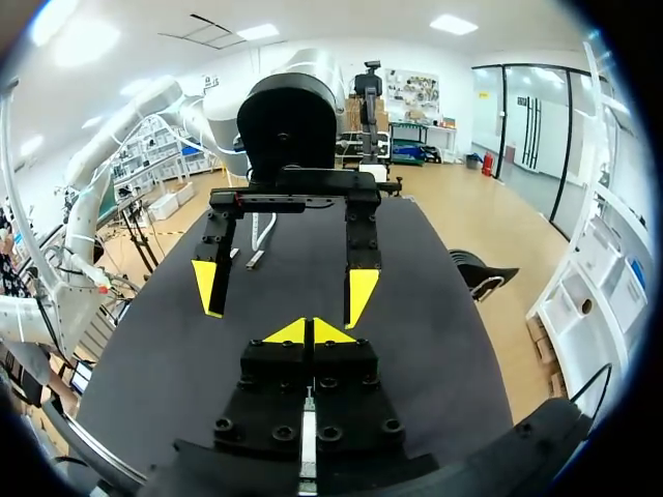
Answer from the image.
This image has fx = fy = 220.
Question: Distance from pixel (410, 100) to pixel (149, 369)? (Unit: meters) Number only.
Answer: 4.33

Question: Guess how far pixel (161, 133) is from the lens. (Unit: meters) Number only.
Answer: 3.59

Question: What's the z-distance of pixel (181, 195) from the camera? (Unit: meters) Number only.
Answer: 2.80

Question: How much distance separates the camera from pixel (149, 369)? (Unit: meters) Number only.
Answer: 0.22

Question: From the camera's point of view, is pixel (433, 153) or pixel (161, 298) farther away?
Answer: pixel (433, 153)

